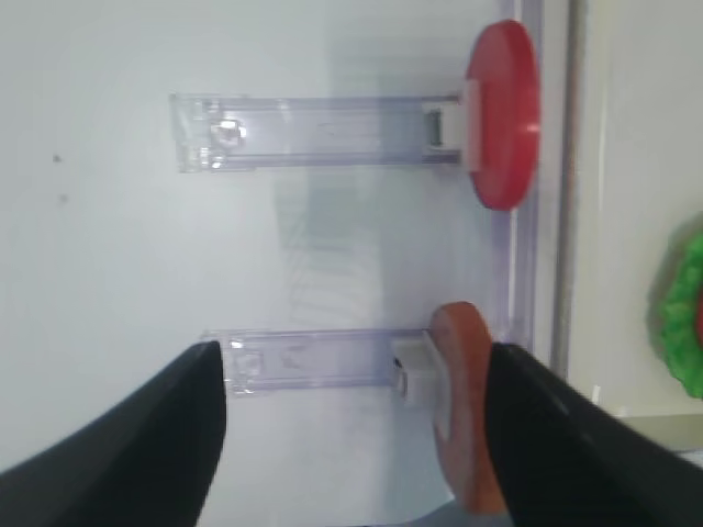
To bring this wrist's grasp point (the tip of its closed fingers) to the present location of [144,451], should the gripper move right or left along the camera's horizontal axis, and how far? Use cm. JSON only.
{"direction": "left", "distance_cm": 3.1}

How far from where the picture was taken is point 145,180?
0.281 m

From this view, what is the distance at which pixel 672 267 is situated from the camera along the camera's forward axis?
30.9cm

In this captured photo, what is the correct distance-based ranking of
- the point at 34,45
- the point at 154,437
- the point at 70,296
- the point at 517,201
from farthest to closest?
the point at 70,296 > the point at 34,45 > the point at 517,201 > the point at 154,437

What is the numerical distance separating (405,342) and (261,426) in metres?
0.098

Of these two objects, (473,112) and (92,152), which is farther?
(92,152)

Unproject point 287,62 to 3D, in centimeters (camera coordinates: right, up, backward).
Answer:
(-3.3, 9.0, -27.3)

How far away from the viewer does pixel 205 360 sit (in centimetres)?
10.5

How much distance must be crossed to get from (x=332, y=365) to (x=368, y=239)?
7.6cm

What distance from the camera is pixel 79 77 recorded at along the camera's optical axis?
269 millimetres

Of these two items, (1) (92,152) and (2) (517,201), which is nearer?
(2) (517,201)

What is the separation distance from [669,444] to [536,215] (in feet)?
0.511

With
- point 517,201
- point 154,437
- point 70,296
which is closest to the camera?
point 154,437

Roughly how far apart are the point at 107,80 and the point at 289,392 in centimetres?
19.2

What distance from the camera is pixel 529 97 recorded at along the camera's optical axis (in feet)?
0.665

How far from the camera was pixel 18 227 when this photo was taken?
0.283 m

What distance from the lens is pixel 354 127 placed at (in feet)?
0.923

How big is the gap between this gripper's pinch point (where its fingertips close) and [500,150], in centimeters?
13.4

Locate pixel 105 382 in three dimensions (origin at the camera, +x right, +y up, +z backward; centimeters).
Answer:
(-13.8, -8.0, -30.4)

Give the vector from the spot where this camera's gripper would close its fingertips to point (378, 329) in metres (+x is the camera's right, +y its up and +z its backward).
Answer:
(0.014, -0.024, -0.185)

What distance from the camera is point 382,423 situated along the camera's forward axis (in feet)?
1.046

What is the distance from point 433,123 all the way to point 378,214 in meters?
0.058

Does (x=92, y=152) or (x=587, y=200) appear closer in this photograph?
(x=92, y=152)

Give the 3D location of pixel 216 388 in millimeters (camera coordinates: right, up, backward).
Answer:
(-28, -31, -111)

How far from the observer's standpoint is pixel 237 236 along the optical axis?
290 mm

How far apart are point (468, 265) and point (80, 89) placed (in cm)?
22.2

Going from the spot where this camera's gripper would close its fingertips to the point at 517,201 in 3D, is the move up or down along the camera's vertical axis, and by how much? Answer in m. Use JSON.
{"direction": "up", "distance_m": 0.044}
